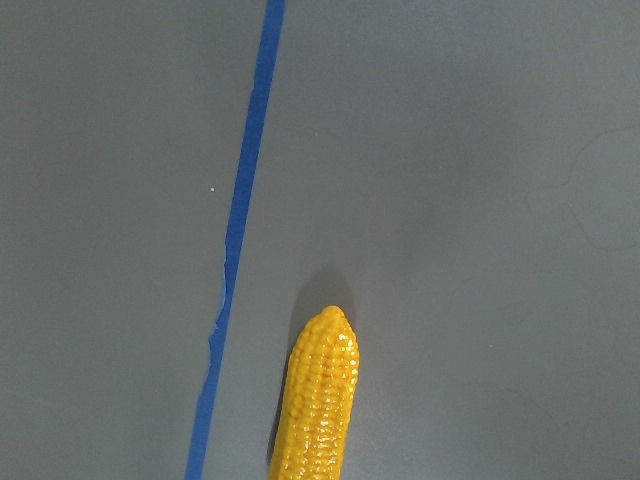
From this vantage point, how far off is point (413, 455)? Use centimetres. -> It's roughly 28.0 cm from the lens.
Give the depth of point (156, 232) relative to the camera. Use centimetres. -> Looks like 26.0 cm.
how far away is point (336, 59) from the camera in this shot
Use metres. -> That's 0.243 m.
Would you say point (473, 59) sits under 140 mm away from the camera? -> no
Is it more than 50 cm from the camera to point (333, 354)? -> no
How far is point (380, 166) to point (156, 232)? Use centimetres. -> Around 13.0 cm, point to point.
